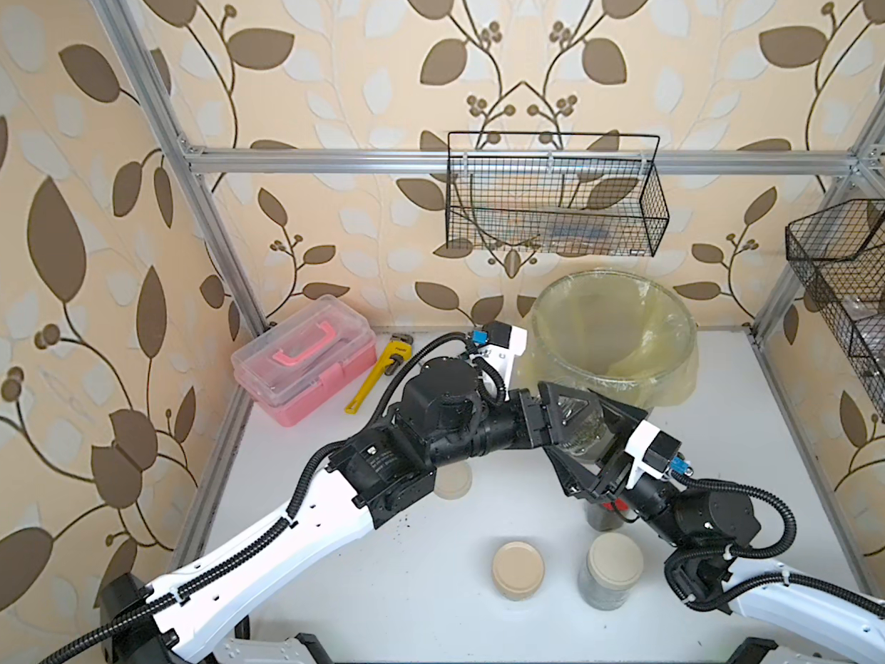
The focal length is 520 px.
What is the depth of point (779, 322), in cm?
121.5
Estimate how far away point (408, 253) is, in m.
1.101
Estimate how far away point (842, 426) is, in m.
1.008
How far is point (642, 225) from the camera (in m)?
0.944
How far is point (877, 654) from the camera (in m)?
0.460
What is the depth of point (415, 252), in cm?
109.9
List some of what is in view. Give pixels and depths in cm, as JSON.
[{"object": "aluminium frame", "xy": [862, 164], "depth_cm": 90.6}, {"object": "beige lid short jar", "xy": [518, 569], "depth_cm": 81.3}, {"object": "beige lid tall jar", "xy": [614, 561], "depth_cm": 76.0}, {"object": "pink plastic toolbox", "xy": [293, 369], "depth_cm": 101.4}]
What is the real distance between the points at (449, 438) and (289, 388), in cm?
57.8
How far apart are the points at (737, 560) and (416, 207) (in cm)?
80.6
